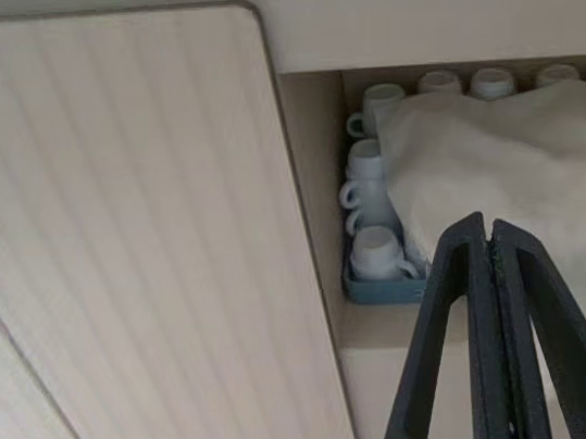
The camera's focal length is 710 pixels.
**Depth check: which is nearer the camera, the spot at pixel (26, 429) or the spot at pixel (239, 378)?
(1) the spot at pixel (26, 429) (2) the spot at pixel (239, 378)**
(2) the spot at pixel (239, 378)

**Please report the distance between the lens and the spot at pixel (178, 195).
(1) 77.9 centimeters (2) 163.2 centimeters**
(1) 77.9 centimeters

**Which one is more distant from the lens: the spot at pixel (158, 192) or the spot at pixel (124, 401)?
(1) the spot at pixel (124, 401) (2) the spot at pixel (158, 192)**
(1) the spot at pixel (124, 401)

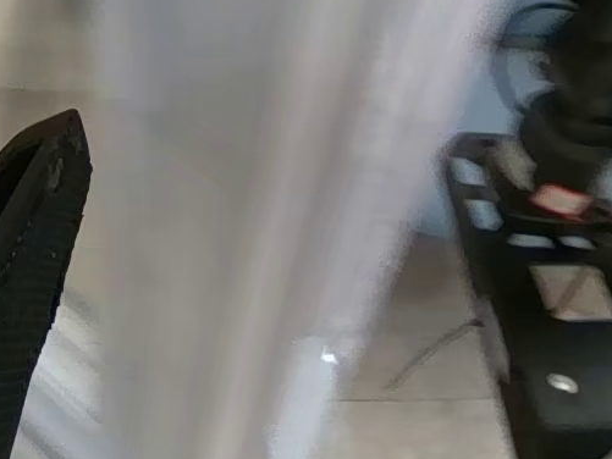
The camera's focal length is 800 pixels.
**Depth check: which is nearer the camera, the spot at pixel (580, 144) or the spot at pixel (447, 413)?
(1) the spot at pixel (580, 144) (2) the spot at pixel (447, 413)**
(1) the spot at pixel (580, 144)

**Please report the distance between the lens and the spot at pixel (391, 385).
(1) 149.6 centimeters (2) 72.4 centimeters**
(1) 149.6 centimeters

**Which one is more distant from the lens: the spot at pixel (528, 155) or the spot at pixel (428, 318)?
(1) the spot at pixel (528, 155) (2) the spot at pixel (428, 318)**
(2) the spot at pixel (428, 318)

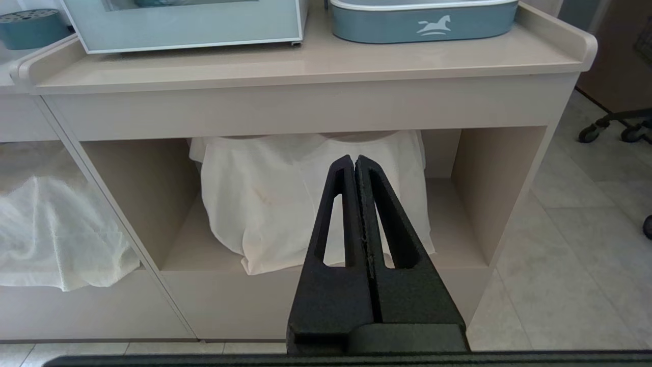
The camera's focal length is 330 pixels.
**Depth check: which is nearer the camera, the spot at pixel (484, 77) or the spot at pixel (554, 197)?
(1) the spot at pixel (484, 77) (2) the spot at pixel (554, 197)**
(1) the spot at pixel (484, 77)

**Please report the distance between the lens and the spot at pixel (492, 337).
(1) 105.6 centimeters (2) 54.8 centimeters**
(1) 105.6 centimeters

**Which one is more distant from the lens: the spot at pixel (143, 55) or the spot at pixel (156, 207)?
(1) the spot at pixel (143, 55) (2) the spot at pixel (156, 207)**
(2) the spot at pixel (156, 207)

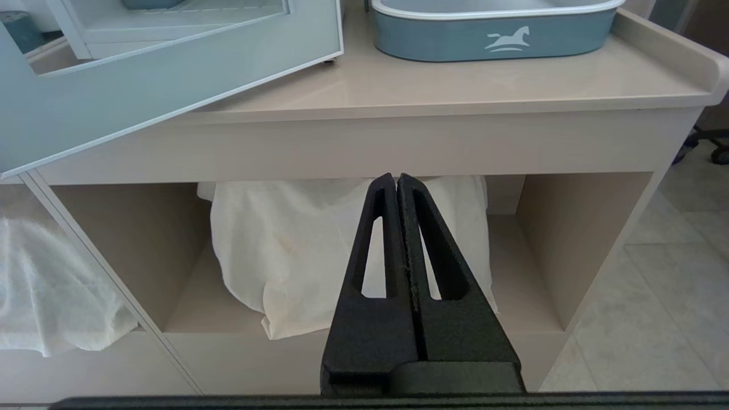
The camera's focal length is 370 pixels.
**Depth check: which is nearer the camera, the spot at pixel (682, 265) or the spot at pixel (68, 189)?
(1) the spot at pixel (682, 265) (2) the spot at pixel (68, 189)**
(2) the spot at pixel (68, 189)

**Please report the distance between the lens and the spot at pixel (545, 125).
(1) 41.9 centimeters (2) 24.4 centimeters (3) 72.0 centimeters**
(1) 41.9 centimeters

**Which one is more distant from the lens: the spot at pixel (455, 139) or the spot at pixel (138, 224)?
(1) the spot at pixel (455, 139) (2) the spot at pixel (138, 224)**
(2) the spot at pixel (138, 224)

